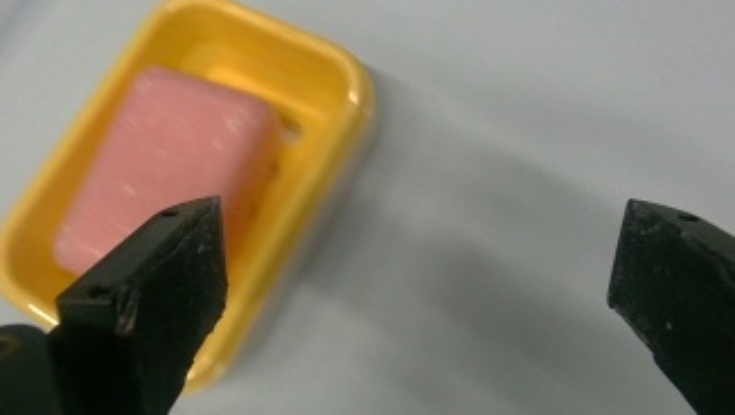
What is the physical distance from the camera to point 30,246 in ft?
0.562

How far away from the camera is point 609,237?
0.593 ft

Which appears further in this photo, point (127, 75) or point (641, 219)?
point (127, 75)

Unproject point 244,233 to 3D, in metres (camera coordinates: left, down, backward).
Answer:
(0.042, 0.009, -0.169)

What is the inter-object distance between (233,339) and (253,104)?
76 millimetres

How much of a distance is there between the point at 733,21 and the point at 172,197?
227mm

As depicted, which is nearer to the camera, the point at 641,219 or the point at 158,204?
the point at 641,219

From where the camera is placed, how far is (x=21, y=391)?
0.055 meters

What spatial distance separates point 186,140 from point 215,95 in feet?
0.060

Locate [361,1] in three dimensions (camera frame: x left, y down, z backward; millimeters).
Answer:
(2, -92, -216)

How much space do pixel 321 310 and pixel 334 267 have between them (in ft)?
0.055

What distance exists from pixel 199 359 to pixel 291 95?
103mm

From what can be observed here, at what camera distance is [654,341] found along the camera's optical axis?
0.085m

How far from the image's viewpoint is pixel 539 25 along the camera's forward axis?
0.671ft

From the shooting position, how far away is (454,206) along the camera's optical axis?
0.189 metres

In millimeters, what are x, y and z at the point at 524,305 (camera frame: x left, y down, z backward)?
(-57, 36, -178)

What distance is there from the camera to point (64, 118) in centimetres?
21.7

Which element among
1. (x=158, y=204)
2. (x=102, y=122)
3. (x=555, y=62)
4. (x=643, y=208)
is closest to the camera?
(x=643, y=208)

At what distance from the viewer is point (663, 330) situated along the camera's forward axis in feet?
0.270

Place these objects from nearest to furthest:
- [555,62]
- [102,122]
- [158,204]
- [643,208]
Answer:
[643,208], [158,204], [102,122], [555,62]

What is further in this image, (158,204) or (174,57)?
(174,57)

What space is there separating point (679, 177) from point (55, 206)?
230 millimetres

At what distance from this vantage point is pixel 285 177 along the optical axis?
0.603ft
